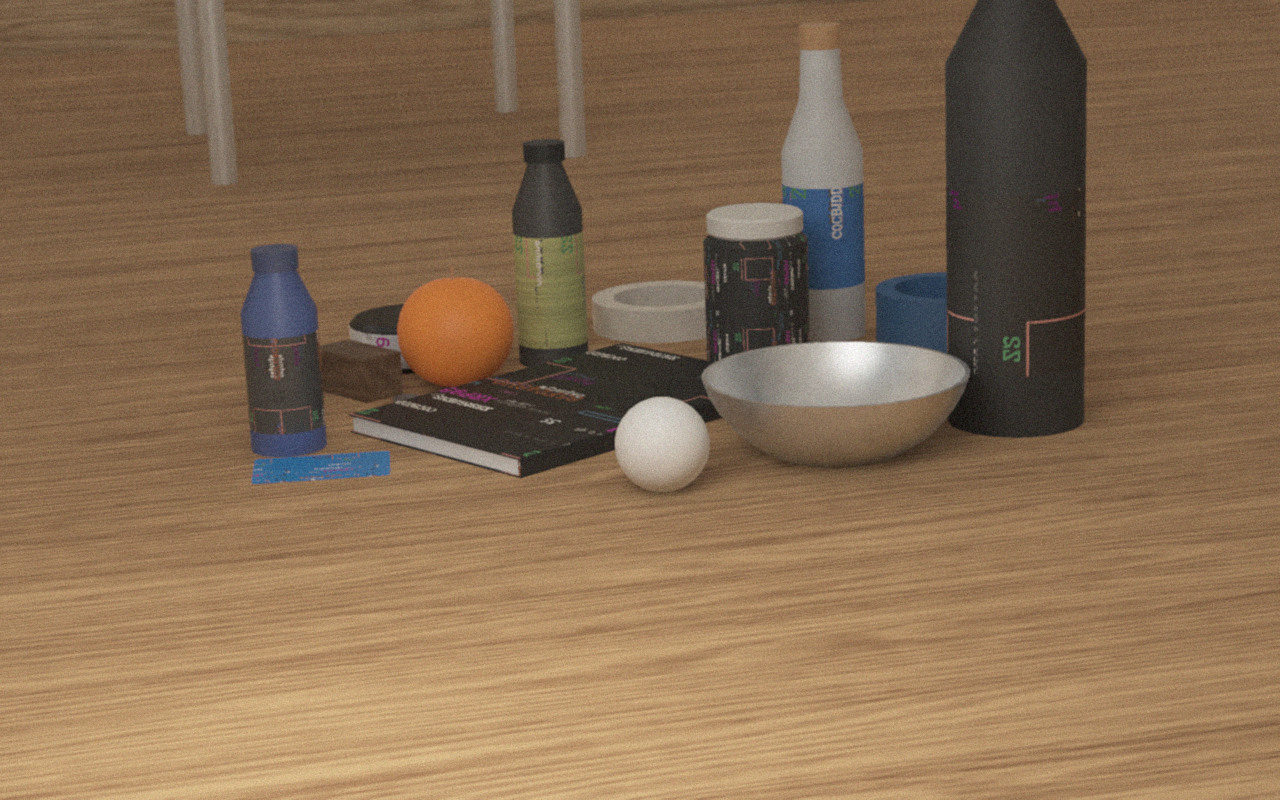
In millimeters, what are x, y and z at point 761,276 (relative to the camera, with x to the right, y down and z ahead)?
(84, -86, 1732)

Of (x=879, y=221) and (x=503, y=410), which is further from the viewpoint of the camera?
(x=879, y=221)

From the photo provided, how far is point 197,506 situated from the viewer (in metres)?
1.500

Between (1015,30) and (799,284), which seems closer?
(1015,30)

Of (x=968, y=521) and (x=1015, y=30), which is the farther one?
(x=1015, y=30)

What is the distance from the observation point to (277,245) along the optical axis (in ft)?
5.244

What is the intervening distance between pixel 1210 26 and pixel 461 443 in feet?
7.755

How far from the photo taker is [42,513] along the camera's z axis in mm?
1499

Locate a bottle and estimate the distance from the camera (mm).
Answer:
(827, 188), 1814 mm

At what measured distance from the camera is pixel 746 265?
173.1 cm

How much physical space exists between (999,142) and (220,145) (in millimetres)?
1281

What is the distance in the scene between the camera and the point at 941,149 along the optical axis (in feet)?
8.772

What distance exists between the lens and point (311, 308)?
1591 millimetres

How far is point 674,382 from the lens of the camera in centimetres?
169.6

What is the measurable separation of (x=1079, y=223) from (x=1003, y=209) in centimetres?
5.4

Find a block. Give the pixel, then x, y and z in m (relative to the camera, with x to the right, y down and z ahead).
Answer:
(361, 371), at (-0.192, -0.020, 1.718)

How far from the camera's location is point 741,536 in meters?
1.403

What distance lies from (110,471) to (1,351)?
15.00 inches

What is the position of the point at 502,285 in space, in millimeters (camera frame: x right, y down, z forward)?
(-115, -96, 2084)
